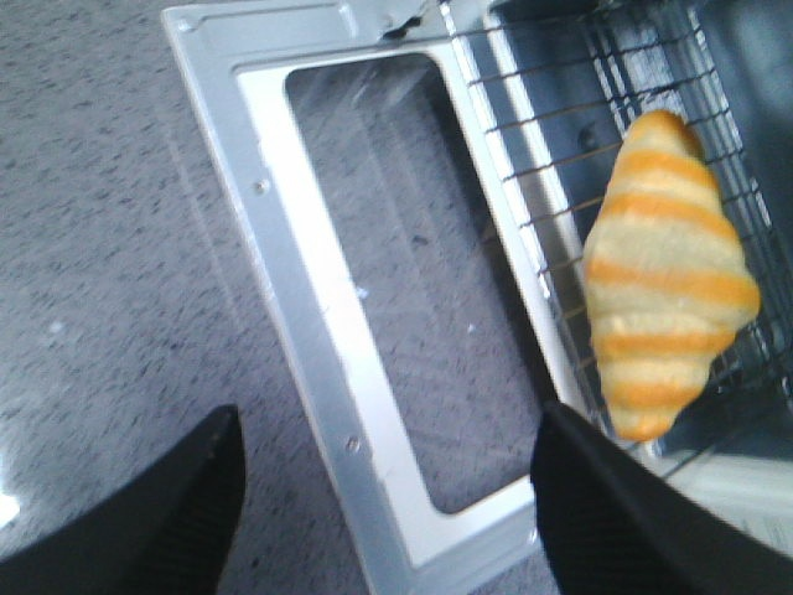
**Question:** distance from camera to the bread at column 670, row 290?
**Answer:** Around 10.3 in.

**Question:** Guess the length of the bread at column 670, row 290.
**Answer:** 5.4 in, roughly.

